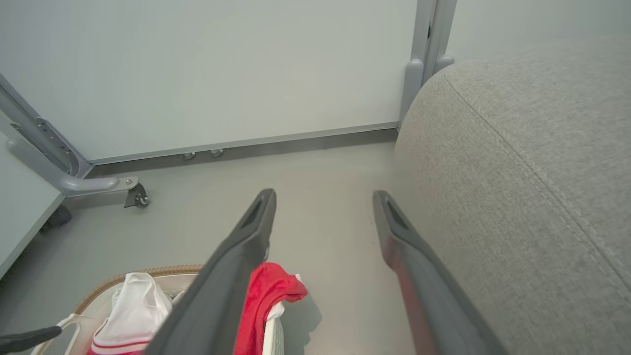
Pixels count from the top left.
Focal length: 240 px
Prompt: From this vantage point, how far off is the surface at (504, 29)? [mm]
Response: Roughly 496 mm.

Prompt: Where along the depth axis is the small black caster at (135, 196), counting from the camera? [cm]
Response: Roughly 64 cm.

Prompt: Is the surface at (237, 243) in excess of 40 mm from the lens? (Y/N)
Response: Y.

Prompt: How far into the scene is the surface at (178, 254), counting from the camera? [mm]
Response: Roughly 553 mm.

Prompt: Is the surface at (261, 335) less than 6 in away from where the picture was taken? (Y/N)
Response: N.

